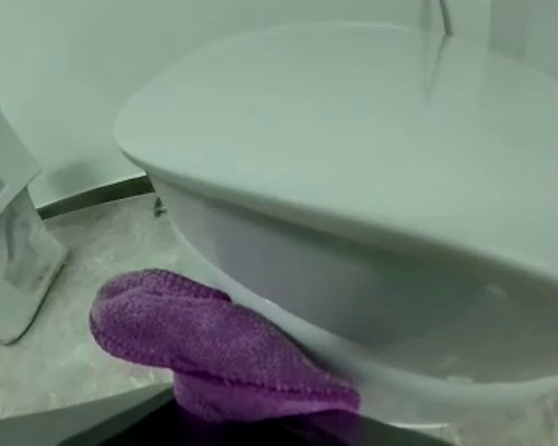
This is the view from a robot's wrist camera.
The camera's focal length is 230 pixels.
> Work out how far the purple cloth at column 205, row 339 is from the camera's viewpoint.
7.5 cm
> Point column 117, row 201 closer than point column 263, row 412?
no
> Could you estimate how far point column 72, row 146 is from the camera?
86.3 cm
> Calculate the distance from the purple cloth at column 205, row 339 to point column 72, row 146.
131.3 cm
